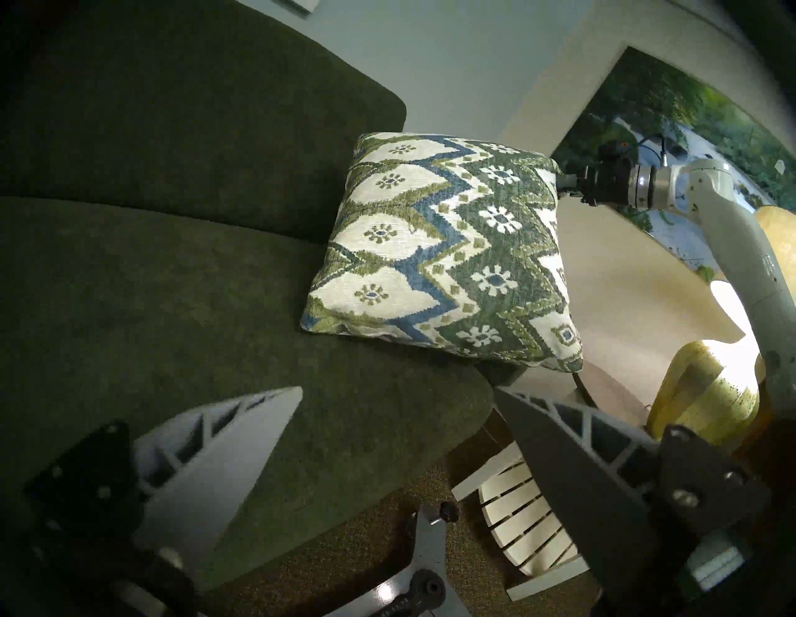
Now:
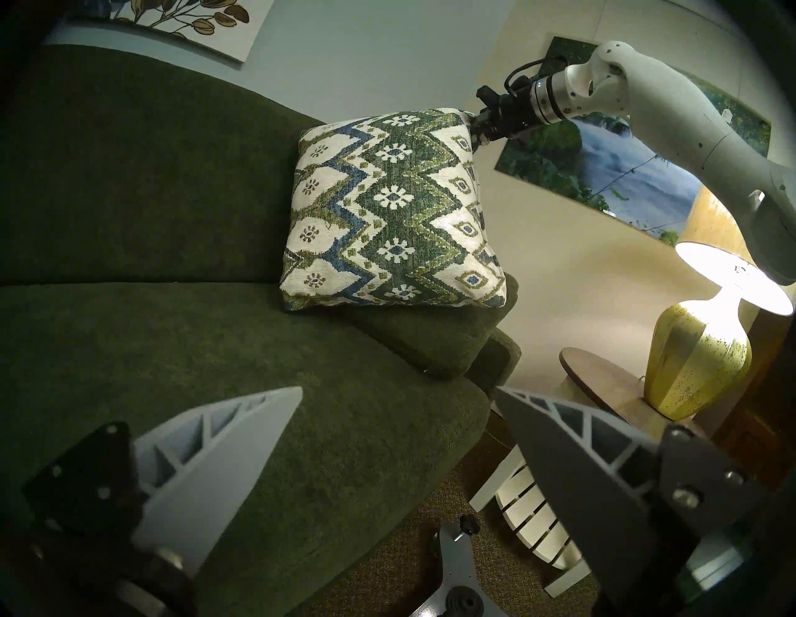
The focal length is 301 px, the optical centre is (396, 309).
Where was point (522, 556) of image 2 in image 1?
[491, 553]
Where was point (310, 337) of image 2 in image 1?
hidden
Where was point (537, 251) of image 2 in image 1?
[571, 258]
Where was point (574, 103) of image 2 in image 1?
moved
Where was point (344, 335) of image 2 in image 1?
hidden
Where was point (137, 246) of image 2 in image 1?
[176, 177]
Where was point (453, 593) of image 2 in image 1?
[419, 575]
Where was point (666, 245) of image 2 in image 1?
[701, 279]
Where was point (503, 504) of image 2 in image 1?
[484, 499]
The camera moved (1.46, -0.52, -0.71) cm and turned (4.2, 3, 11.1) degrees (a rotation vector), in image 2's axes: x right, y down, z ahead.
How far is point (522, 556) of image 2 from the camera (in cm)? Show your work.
Same point in image 1: (491, 553)
Lens distortion: too large to triangulate
Depth ≈ 86.8 cm
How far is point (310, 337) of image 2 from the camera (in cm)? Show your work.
Same point in image 1: hidden, so can't triangulate
Depth ≈ 55.4 cm
